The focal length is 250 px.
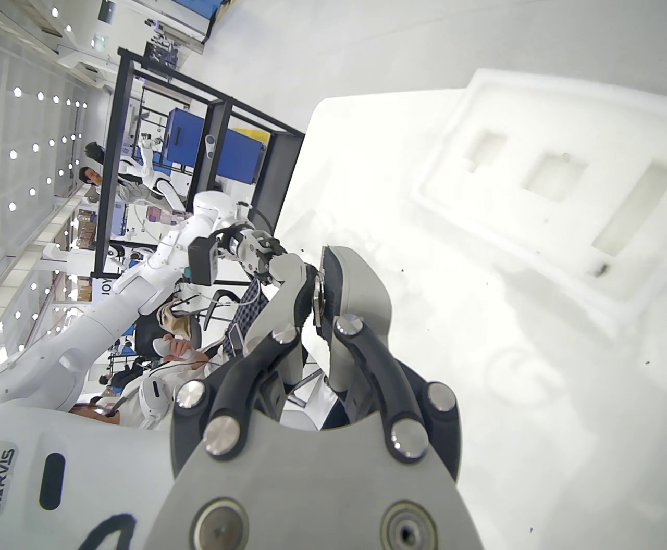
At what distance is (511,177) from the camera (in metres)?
0.301

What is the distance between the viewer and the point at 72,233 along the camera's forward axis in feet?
15.499

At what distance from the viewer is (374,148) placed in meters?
0.522

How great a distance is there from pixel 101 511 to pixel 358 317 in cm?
42.4

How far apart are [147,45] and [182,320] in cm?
580.9

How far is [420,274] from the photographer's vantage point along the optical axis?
416mm

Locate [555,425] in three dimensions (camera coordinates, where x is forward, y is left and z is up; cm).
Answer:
(26.2, -27.1, -19.0)

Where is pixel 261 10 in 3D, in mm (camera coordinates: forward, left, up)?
(2974, 808, 3251)

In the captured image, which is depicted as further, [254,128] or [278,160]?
[254,128]

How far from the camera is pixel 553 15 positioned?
0.738 m

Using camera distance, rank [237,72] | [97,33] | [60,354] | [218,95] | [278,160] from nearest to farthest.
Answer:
[60,354], [218,95], [278,160], [237,72], [97,33]

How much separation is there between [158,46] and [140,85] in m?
1.043

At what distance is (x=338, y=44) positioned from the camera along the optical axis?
1.676 metres

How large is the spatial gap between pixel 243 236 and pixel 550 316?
1.484ft

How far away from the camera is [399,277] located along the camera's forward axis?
0.448 meters

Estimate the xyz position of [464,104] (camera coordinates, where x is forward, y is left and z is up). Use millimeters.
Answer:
(347, -204, 234)

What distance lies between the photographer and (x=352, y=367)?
0.276 ft

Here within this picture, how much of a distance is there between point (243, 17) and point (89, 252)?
198.75 inches

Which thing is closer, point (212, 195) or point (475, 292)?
point (475, 292)

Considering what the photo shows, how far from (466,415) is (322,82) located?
212.8 centimetres

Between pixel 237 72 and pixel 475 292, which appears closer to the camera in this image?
pixel 475 292

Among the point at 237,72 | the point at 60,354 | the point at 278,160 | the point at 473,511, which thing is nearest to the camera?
the point at 473,511

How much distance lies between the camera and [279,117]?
2.233m
